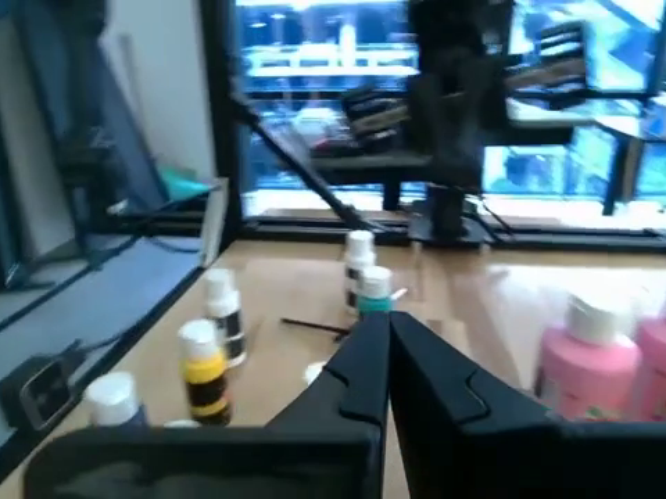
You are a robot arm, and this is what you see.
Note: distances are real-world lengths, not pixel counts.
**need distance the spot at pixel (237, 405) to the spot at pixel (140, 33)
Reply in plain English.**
The direct distance between the spot at pixel (237, 405) and the spot at pixel (140, 33) works out to 0.658 m.

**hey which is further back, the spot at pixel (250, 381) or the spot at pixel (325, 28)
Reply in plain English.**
Measured from the camera, the farther of the spot at pixel (250, 381) and the spot at pixel (325, 28) is the spot at pixel (325, 28).

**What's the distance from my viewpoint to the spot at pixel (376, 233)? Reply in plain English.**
The depth of the spot at pixel (376, 233) is 0.739 m.

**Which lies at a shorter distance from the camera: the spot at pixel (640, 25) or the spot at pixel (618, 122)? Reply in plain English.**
Between the spot at pixel (640, 25) and the spot at pixel (618, 122), the one closer to the camera is the spot at pixel (618, 122).

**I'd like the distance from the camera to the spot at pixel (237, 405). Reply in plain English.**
The spot at pixel (237, 405) lies at roughly 0.406 m from the camera.

